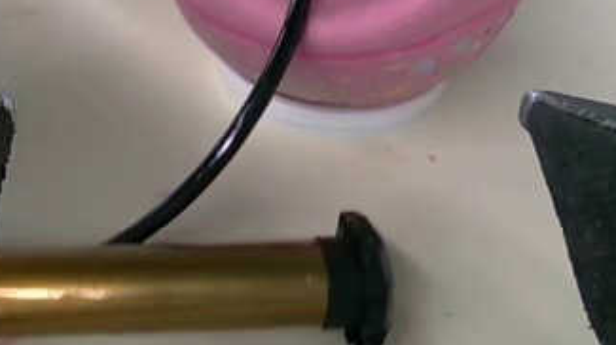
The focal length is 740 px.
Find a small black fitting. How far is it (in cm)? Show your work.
Pixel: (357, 256)
Edge pixels: (327, 285), (392, 280)
Apparent span = sqrt((392 - 327)^2 + (285 - 280)^2) = 65 px
Actual span ≈ 2.0 cm
Depth = focal length * actual span / apparent span = 740 * 2.0 / 65 = 22.8 cm
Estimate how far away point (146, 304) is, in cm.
22.5
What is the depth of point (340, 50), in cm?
26.9
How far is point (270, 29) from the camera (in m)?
0.284
